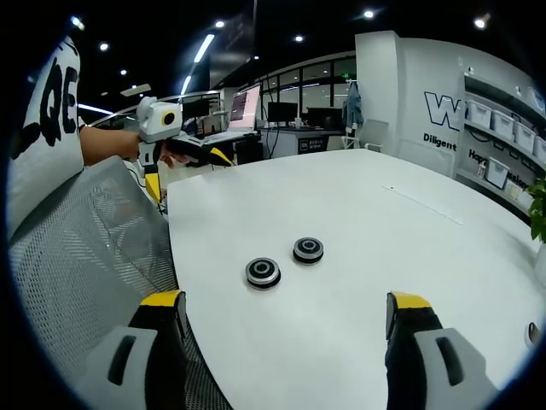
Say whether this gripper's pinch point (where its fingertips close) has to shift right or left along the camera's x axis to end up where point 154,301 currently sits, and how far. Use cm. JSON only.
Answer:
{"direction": "left", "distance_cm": 8.0}

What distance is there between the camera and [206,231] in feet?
1.030

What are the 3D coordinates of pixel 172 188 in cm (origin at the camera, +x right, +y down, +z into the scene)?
(-35.5, -7.1, 51.5)

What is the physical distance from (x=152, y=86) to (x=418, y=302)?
17.148 feet

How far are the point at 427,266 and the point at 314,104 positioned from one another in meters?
3.959

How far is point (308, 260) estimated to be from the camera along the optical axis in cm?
23.8

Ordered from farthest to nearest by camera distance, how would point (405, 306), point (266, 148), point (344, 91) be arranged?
point (344, 91), point (266, 148), point (405, 306)

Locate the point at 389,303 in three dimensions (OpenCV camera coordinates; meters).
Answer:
(0.071, 0.061, 0.091)

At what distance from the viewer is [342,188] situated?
486 mm

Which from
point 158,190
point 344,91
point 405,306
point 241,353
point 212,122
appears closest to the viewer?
point 405,306

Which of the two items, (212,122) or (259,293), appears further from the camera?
(212,122)

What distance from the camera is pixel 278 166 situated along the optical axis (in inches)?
26.13

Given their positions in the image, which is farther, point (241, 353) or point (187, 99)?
point (187, 99)

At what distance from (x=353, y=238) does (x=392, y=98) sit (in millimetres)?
2511

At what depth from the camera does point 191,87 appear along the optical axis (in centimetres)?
338.5

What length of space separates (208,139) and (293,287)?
0.783 metres

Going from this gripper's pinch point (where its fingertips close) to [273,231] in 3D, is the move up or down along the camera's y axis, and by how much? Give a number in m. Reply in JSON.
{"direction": "up", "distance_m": 0.025}

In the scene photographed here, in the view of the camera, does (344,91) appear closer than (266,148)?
No

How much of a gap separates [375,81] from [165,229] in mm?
2815

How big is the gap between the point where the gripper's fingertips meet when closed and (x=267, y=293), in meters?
0.090

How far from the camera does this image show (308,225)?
330 mm

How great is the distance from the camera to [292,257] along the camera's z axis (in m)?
0.258

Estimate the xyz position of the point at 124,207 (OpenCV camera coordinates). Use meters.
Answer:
(-0.298, -0.006, 0.250)

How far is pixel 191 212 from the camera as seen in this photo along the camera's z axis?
0.377 m

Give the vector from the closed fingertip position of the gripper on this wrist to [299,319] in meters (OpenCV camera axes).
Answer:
(0.016, 0.057, 0.046)

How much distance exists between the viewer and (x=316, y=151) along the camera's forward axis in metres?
2.275

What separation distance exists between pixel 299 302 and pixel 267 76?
482.6cm
